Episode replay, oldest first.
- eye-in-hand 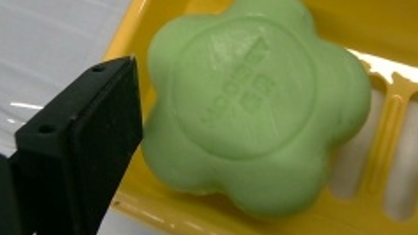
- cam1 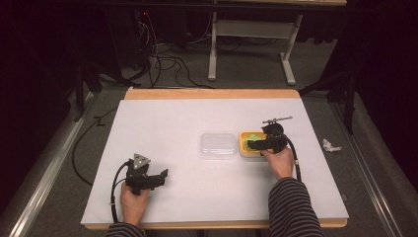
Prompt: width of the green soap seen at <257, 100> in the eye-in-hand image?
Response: approximately 59 mm

